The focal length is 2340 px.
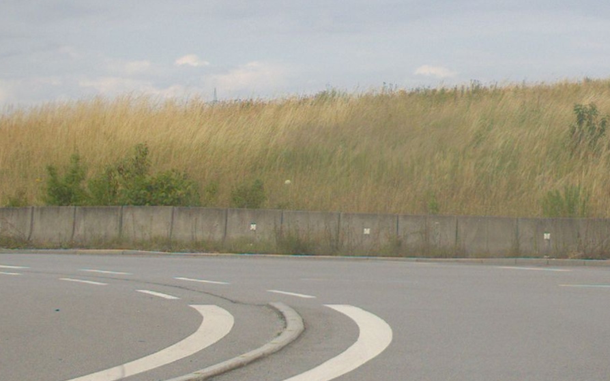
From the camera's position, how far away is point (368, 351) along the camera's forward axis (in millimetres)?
16716

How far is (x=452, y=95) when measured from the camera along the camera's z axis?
54613mm

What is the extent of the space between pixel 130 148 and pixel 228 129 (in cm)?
275

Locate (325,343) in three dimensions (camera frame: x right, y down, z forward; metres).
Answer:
(0.15, 1.14, 17.61)

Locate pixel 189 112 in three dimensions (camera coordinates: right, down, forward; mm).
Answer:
(-2507, -1692, 50900)

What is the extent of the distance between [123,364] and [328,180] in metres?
29.3

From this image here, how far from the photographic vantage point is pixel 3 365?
1547 centimetres

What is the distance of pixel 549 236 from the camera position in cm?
3873

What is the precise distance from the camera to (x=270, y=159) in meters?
46.2

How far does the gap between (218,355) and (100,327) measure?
110 inches

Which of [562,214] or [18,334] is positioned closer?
[18,334]

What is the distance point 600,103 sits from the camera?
50766mm

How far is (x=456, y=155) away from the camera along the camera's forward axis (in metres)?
45.1

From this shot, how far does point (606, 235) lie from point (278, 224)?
18.6 ft

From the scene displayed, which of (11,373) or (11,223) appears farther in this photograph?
(11,223)

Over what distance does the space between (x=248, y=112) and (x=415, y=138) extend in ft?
23.2

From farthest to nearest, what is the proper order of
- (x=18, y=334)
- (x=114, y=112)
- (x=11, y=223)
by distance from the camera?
(x=114, y=112), (x=11, y=223), (x=18, y=334)

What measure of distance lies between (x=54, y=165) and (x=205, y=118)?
3.38 meters

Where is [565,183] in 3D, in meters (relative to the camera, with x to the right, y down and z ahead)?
(4.85, -0.13, 43.47)

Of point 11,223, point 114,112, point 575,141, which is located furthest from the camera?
point 114,112

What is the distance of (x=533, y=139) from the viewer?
1783 inches

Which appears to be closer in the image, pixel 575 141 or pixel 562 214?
pixel 562 214

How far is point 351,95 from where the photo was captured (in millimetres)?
59597
